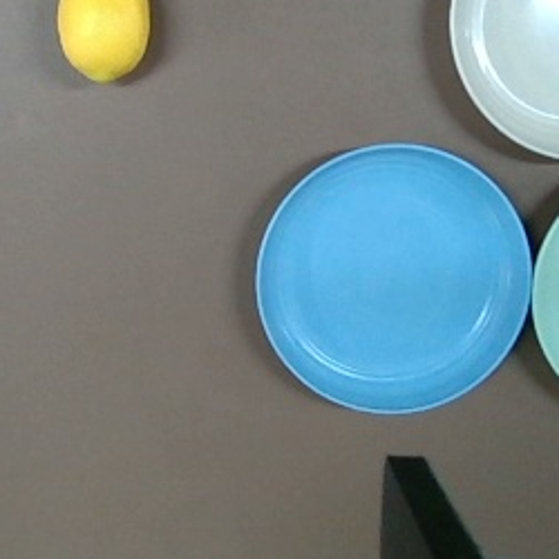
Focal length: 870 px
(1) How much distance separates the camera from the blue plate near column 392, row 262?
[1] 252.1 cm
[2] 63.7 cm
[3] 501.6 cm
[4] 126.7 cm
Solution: [2]
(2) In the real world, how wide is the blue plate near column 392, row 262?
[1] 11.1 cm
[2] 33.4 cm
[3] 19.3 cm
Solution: [3]
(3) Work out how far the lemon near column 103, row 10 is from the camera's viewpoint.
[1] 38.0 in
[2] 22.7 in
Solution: [2]
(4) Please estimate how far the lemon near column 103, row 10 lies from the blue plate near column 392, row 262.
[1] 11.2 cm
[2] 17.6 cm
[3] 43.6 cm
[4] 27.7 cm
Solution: [4]
